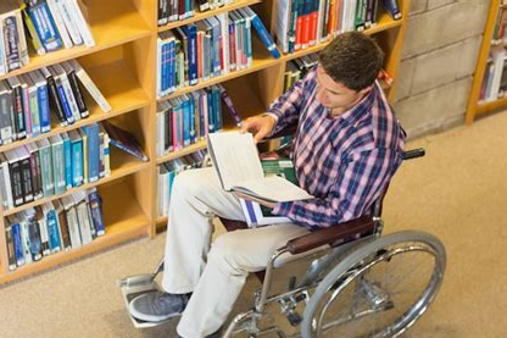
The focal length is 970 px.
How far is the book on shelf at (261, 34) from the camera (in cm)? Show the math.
Opposite edges: (246, 7), (279, 58)
Actual span ≈ 21.7 cm
Span in pixels = √((279 - 246)² + (58 - 7)²) = 61 px
Depth = focal length × actual span / span in pixels = 970 × 21.7 / 61 = 345.1 cm
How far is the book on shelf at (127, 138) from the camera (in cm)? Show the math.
Opposite edges: (100, 122), (148, 160)
Actual span ≈ 22.3 cm
Span in pixels = √((148 - 100)² + (160 - 122)²) = 61 px
Depth = focal length × actual span / span in pixels = 970 × 22.3 / 61 = 354.6 cm
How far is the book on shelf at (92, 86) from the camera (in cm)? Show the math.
Opposite edges: (70, 60), (109, 111)
Actual span ≈ 21.8 cm
Span in pixels = √((109 - 70)² + (111 - 60)²) = 64 px
Depth = focal length × actual span / span in pixels = 970 × 21.8 / 64 = 330.4 cm
